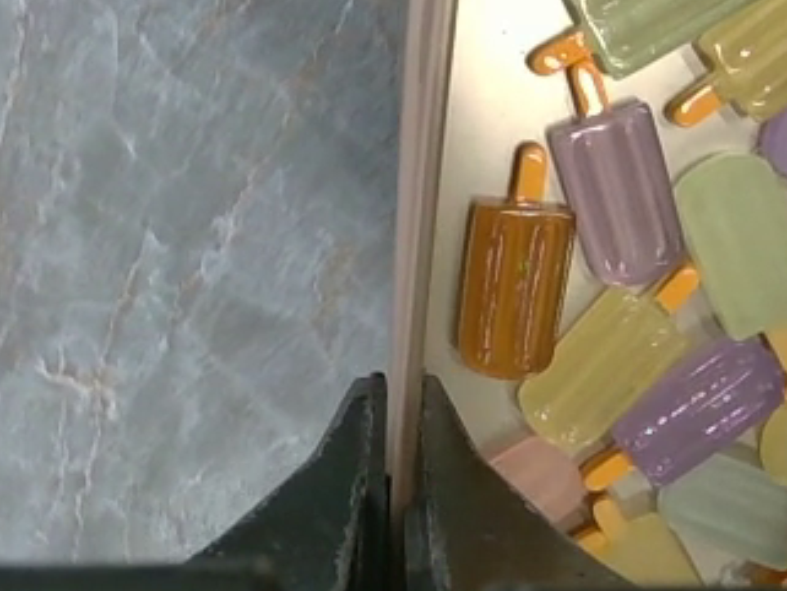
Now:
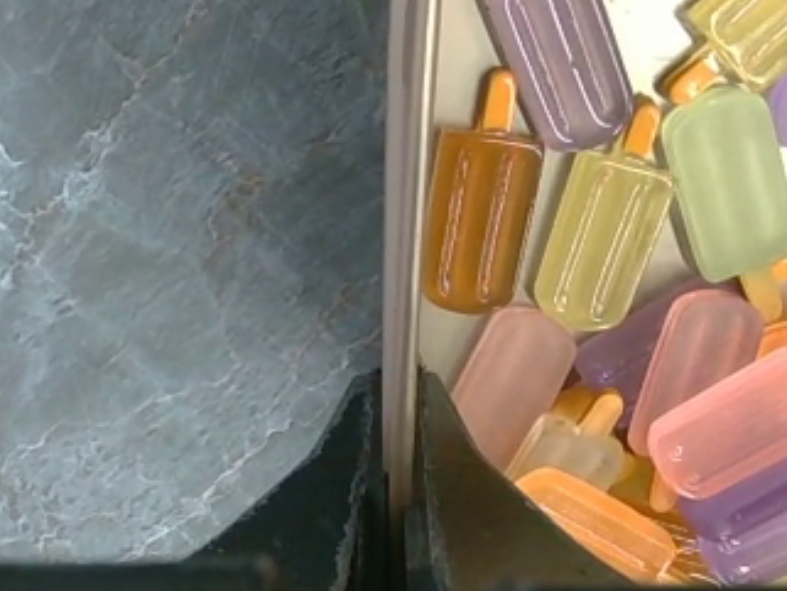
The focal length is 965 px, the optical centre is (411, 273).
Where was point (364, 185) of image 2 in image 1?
hidden
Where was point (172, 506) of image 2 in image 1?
hidden
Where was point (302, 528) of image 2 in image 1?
on the gripper
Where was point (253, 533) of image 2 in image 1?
on the gripper
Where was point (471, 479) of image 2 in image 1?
on the gripper
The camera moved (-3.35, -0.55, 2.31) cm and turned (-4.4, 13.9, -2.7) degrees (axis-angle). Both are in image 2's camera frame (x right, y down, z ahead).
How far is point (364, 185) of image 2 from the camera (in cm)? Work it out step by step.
Same point in image 1: hidden, so can't triangulate
Depth ≈ 17.1 cm
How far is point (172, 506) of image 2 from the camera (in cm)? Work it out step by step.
Same point in image 1: hidden, so can't triangulate
Depth ≈ 19.8 cm
